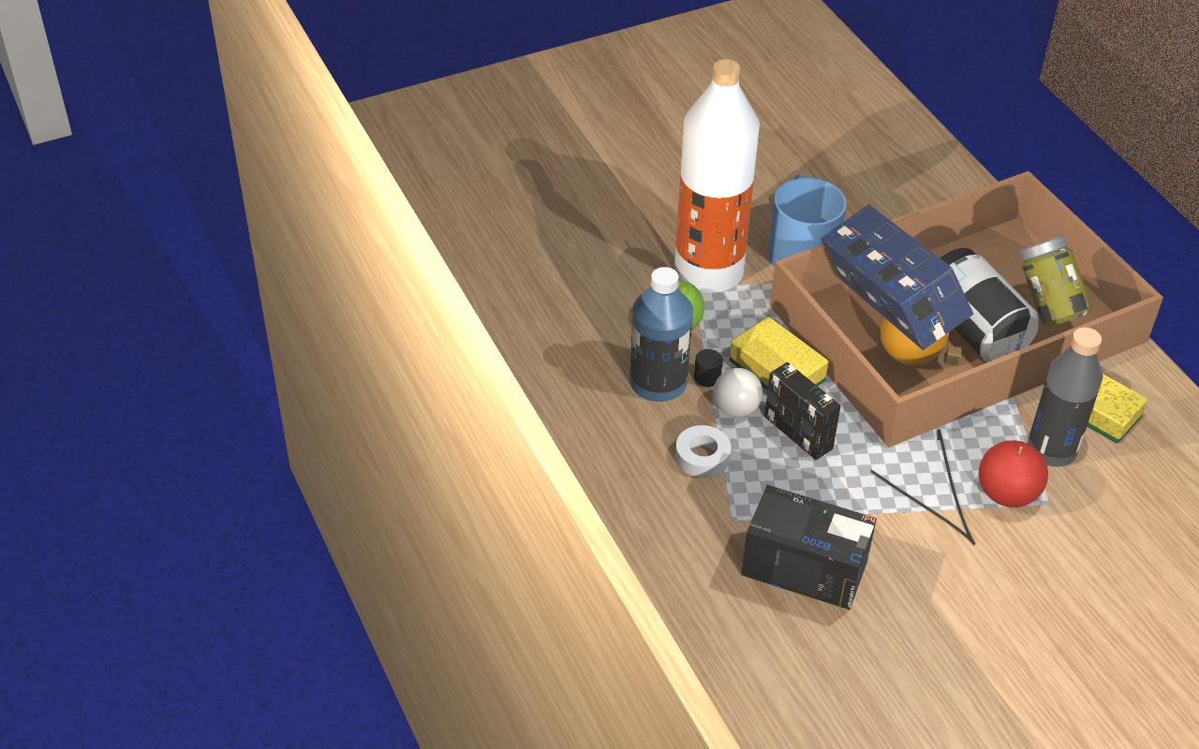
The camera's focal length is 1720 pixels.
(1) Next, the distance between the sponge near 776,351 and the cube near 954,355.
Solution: 0.22 m
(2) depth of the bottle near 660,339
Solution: 1.93 m
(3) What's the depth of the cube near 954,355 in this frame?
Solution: 2.04 m
